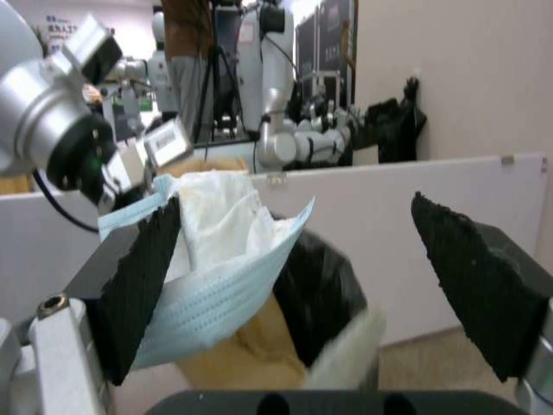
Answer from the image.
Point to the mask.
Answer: (x=231, y=287)
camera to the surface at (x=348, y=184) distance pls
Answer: About 0.646 m
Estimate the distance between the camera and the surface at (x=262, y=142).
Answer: About 0.945 m
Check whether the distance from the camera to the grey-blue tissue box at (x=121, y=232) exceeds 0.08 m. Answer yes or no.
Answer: No grey-blue tissue box in view, so I can't say.
